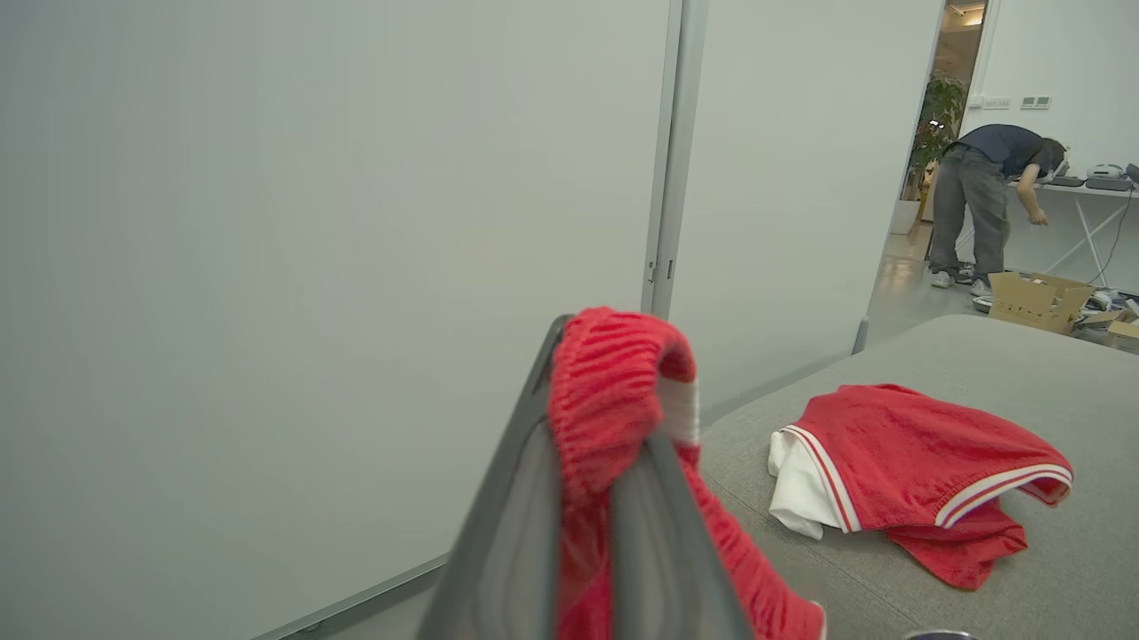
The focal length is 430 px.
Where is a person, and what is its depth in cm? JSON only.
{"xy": [983, 205], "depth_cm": 219.0}
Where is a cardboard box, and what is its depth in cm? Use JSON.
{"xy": [1038, 297], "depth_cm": 164.7}
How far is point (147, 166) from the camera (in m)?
0.340
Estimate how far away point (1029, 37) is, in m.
2.422
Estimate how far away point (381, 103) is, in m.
0.433
